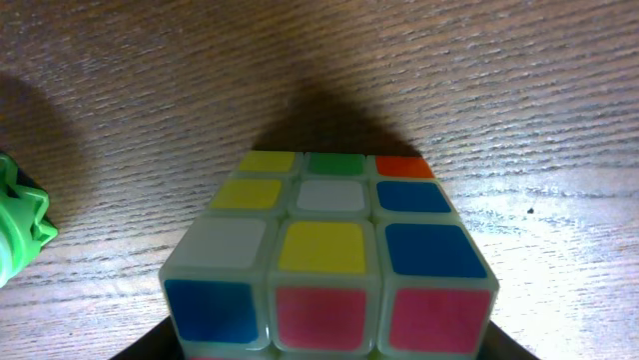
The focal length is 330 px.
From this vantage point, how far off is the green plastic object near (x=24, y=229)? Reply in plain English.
Roughly 4.3 in from the viewpoint.
